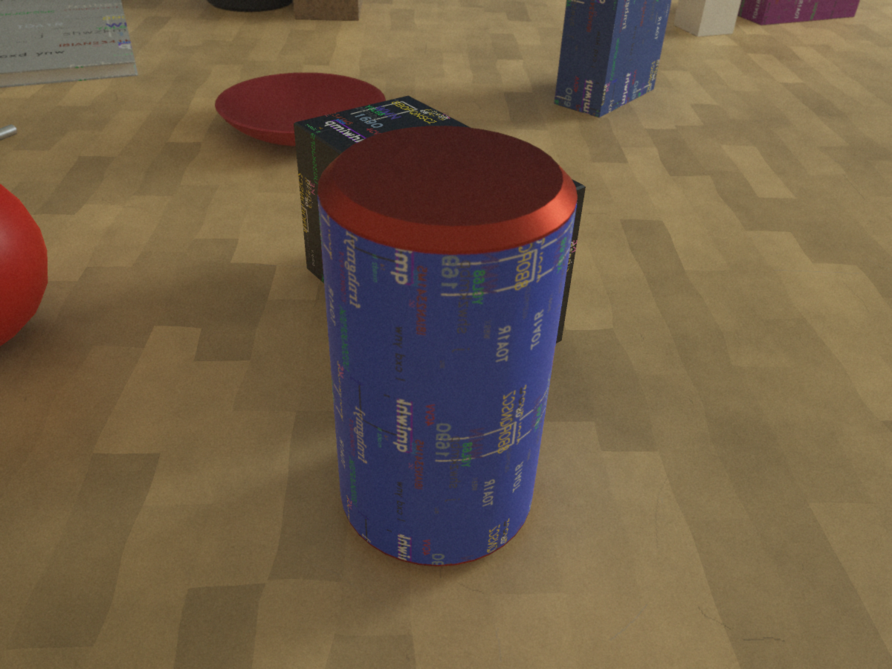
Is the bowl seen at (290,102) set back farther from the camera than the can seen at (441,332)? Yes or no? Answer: Yes
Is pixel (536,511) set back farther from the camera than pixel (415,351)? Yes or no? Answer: Yes
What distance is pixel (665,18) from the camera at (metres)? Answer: 0.569 meters
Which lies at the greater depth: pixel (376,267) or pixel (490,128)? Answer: Pixel (490,128)
